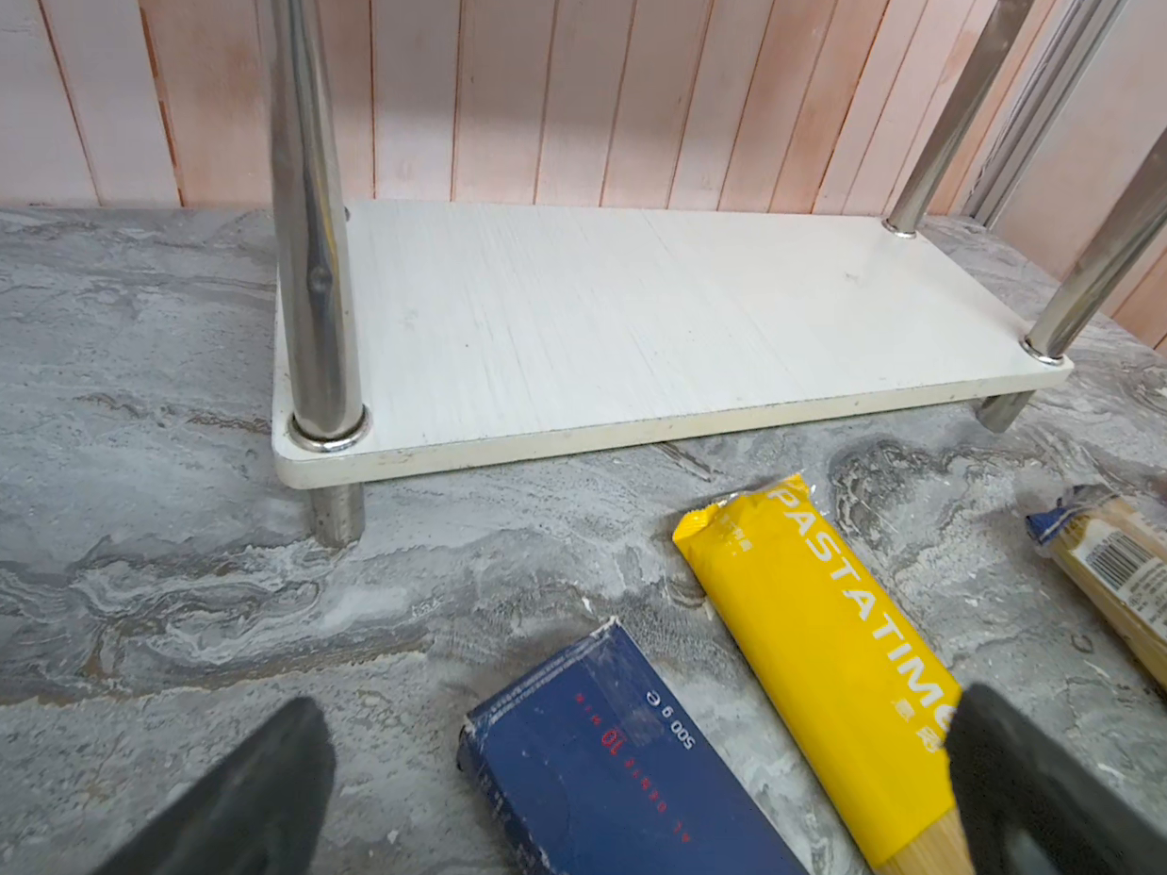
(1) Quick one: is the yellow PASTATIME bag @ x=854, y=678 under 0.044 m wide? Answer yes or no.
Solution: no
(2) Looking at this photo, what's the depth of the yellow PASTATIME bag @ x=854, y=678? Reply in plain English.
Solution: About 0.272 m.
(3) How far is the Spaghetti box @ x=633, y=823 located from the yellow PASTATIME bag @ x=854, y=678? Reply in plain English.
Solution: The distance is about 0.117 m.
